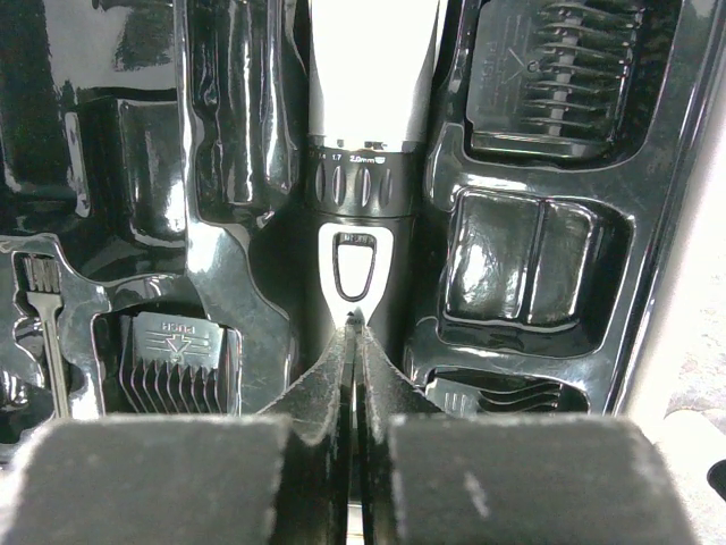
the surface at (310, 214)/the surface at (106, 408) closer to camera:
the surface at (310, 214)
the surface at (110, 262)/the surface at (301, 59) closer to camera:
the surface at (301, 59)
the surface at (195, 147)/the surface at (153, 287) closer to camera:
the surface at (195, 147)
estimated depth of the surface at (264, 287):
5.9 inches
